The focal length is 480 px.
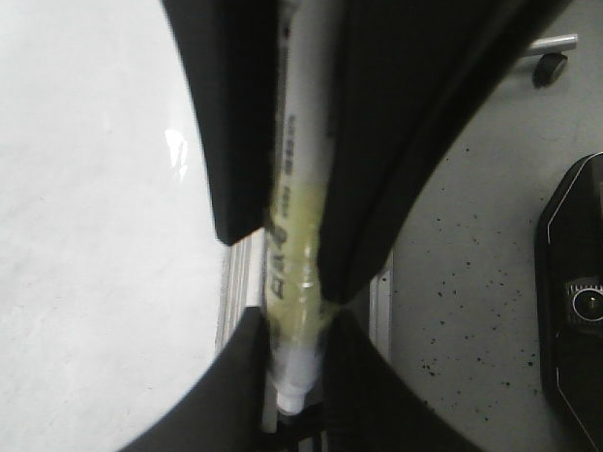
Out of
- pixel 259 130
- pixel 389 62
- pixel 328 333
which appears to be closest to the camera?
pixel 389 62

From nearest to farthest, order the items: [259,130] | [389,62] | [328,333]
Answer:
[389,62]
[259,130]
[328,333]

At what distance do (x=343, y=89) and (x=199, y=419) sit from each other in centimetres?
5.2

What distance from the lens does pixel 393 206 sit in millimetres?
77

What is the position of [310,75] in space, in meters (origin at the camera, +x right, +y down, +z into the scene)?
(0.001, -0.022, 0.070)

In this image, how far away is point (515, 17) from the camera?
0.183ft

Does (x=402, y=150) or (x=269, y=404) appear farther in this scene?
(x=269, y=404)

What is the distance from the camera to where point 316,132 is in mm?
75

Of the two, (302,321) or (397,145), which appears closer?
(397,145)

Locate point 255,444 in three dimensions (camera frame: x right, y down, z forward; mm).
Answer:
(-7, 35, 79)

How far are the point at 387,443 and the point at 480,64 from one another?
0.165 feet

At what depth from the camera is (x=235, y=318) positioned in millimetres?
241

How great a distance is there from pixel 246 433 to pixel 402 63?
5.3 cm

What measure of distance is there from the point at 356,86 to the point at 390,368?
50 millimetres

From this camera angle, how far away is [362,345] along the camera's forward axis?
0.094 metres

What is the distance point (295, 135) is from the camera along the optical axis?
0.077 m

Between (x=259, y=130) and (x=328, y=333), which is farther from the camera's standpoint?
(x=328, y=333)

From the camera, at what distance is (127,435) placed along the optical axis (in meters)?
0.227

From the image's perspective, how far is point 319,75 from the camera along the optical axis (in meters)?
0.069

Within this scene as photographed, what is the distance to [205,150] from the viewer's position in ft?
0.272

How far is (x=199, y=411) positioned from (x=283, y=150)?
0.043m

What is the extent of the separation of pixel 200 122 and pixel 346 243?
32 mm

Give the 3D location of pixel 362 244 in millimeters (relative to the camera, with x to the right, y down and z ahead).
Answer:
(10, 3, 82)
